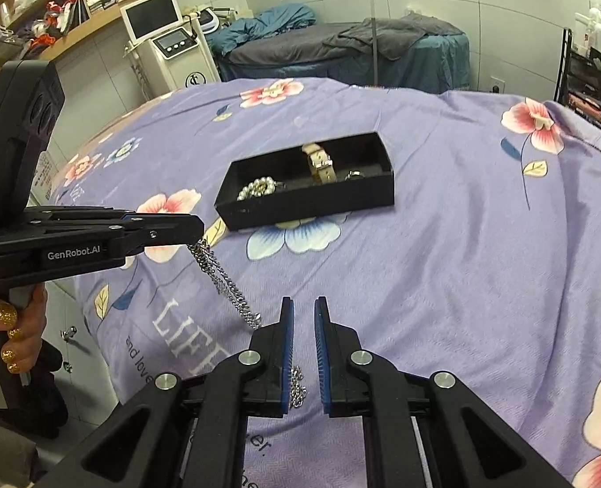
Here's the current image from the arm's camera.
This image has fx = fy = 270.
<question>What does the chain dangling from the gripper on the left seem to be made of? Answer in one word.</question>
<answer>Metal</answer>
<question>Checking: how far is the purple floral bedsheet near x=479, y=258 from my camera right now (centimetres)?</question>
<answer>Maybe 19.6 centimetres.</answer>
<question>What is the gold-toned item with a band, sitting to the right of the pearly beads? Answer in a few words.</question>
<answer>A wristwatch</answer>
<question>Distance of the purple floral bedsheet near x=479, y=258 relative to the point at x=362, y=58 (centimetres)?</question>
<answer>It comes to 93.7 centimetres.</answer>
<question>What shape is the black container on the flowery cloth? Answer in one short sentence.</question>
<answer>It is rectangular.</answer>
